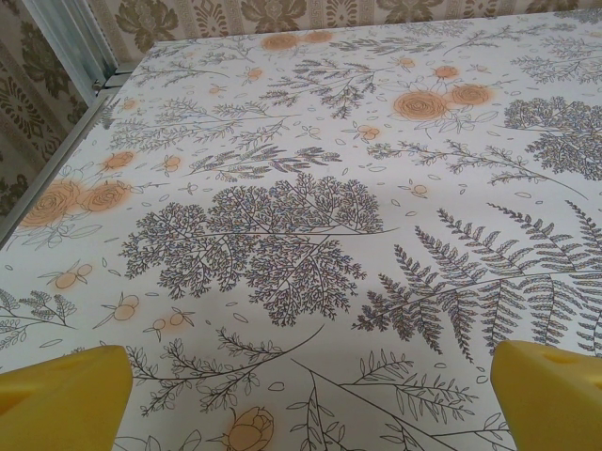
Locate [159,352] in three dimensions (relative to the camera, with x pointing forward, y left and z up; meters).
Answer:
(0.176, 0.070, -0.061)

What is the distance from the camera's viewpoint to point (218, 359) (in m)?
0.171

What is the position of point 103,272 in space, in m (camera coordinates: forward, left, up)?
(0.211, 0.116, -0.027)

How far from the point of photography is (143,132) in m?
0.302

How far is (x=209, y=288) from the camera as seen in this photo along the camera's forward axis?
0.645 ft

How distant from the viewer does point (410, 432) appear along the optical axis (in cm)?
14.4

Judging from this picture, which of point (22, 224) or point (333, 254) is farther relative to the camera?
point (22, 224)

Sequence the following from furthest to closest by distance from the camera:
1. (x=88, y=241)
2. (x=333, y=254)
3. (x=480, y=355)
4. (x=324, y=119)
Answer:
(x=324, y=119) > (x=88, y=241) > (x=333, y=254) > (x=480, y=355)

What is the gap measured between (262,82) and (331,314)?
23.8 centimetres

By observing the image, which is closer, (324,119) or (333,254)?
(333,254)

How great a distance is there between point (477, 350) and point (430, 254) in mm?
54

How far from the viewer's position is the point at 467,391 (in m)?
0.151

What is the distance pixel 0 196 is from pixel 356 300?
0.331 m

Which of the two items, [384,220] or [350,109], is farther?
[350,109]

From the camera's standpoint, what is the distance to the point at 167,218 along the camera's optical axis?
9.20 inches

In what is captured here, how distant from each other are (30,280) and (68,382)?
0.181 metres

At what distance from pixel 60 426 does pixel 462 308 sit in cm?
16.1

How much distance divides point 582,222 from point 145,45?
1.498ft

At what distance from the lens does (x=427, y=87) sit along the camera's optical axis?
29.9 cm

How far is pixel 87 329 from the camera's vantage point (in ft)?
0.617

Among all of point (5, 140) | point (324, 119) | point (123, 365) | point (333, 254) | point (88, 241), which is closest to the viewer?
point (123, 365)

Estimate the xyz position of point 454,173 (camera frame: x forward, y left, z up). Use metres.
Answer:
(0.233, -0.096, 0.034)

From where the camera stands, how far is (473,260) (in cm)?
19.1
